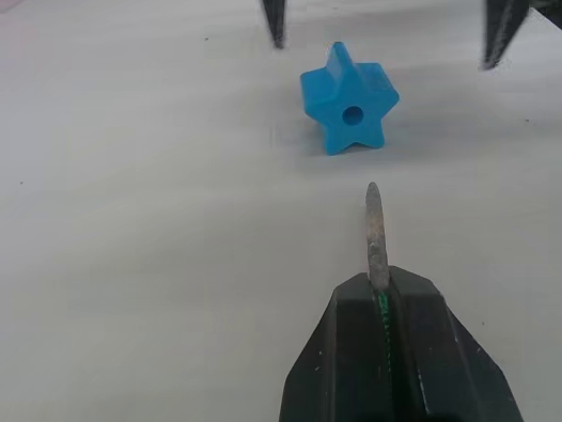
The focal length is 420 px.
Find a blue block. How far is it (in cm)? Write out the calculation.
Location: (348, 96)
Endpoints: (314, 118), (387, 79)
Apparent span = √((387 − 314)² + (118 − 79)²) = 83 px
Real span ≈ 3.0 cm
Distance = focal length × real span ÷ apparent span = 420 × 3.0 ÷ 83 = 15.2 cm
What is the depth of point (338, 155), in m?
0.15
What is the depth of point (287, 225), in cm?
12.6
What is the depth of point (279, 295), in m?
0.11
